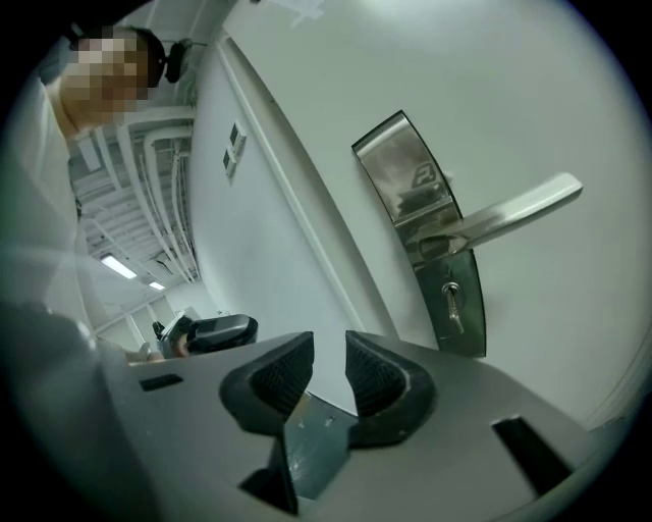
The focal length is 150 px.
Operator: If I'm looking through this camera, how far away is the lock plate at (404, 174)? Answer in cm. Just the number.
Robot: 15.2
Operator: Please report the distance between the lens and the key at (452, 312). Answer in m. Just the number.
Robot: 0.169
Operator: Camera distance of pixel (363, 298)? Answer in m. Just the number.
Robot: 0.280
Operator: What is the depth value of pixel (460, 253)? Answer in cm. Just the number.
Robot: 14.4
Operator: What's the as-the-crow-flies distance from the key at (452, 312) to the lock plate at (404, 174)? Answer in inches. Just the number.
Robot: 7.4
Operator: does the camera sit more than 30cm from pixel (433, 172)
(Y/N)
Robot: N
